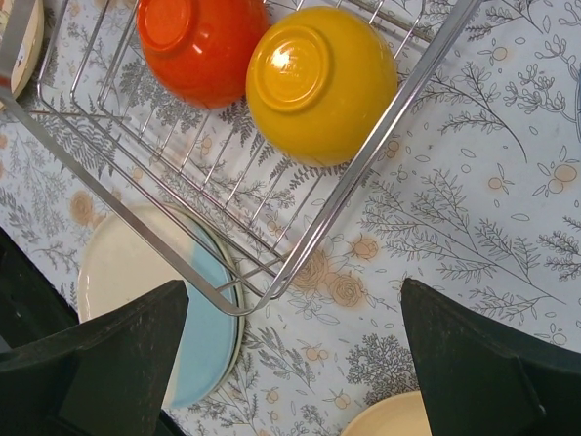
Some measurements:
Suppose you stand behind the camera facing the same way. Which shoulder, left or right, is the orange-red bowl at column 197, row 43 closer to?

left

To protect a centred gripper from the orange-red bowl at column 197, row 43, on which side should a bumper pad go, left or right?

left

